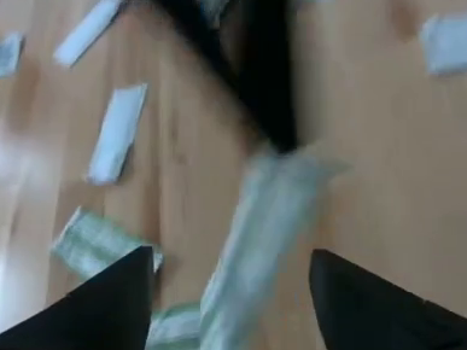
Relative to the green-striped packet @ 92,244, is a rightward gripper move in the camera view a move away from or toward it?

away from

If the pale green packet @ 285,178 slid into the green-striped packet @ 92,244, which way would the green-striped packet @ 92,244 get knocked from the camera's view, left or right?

left

